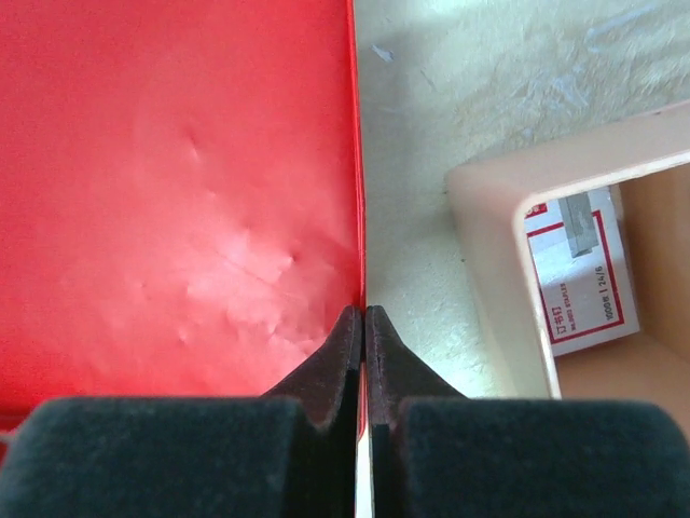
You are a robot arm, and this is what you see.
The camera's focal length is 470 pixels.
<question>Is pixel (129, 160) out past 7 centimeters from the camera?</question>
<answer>Yes.</answer>
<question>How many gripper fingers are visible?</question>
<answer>Two</answer>
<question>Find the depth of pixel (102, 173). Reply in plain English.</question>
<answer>Approximately 17.0 centimeters.</answer>
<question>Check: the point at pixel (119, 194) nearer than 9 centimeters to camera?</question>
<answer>No.</answer>
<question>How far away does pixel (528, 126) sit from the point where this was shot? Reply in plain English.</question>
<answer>It's about 16.4 centimeters away.</answer>
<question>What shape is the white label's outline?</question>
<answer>Rectangular</answer>
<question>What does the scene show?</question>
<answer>A dark two-fingered gripper is closed at the edge of a shiny, dented red sheet or panel. To the right, an open beige container holds a white label or card with a red border and red printing. Both are on a pale, scuffed surface.</answer>
